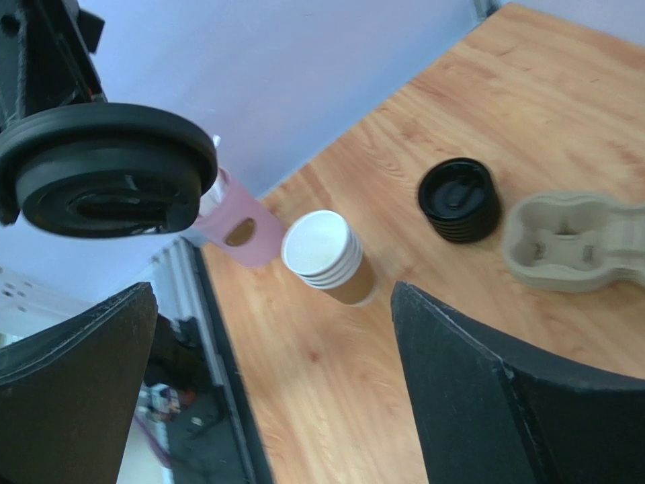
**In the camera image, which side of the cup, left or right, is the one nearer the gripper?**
left

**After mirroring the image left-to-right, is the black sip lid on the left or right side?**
left

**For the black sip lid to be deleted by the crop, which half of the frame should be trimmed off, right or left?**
right

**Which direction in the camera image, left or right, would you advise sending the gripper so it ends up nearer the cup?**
right

